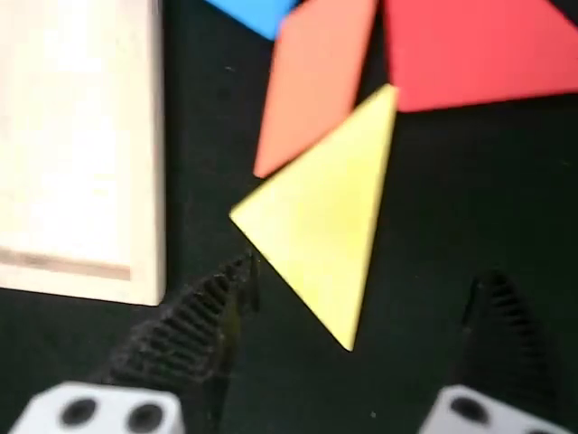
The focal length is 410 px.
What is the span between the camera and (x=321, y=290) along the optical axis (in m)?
0.155

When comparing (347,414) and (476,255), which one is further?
(347,414)

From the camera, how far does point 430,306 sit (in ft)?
0.529

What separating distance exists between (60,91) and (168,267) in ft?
0.239

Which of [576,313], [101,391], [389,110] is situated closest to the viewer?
[101,391]

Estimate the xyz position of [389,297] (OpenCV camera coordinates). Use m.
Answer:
(0.042, 0.034, 0.161)

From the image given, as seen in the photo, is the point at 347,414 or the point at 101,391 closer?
the point at 101,391

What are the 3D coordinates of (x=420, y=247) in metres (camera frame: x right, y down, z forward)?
(0.051, 0.014, 0.153)

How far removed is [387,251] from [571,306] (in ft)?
0.247

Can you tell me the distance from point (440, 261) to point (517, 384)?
78 millimetres

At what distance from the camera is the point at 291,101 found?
134mm

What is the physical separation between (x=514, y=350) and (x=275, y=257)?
0.271ft

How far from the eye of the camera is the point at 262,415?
183mm

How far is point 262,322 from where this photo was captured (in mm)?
168

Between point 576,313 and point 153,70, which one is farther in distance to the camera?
point 576,313

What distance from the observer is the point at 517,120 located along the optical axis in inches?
5.43

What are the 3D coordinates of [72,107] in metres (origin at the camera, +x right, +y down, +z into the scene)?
(-0.073, -0.036, 0.142)

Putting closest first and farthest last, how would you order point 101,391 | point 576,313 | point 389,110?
point 101,391 < point 389,110 < point 576,313

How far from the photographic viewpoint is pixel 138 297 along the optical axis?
0.158 metres

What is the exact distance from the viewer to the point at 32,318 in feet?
0.561

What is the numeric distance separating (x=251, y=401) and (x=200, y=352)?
0.345 ft

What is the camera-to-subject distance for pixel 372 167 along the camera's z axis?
14.0 centimetres

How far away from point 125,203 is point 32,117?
0.043 metres
